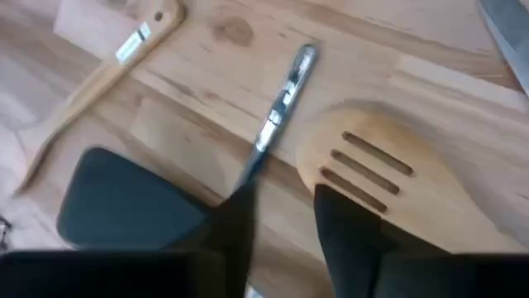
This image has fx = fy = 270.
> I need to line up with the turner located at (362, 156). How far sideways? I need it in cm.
Around 4.3 centimeters right.
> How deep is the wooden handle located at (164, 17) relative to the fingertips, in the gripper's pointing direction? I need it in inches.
5.1 inches from the fingertips.
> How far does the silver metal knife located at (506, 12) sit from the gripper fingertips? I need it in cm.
13.8 centimeters.
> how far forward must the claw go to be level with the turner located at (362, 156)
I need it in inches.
Approximately 1.6 inches.
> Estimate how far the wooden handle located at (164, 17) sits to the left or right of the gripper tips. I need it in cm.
About 9.0 centimeters left.
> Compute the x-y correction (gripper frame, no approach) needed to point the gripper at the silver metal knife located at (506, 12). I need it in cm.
Shift 10.6 centimeters right and 7.4 centimeters up.
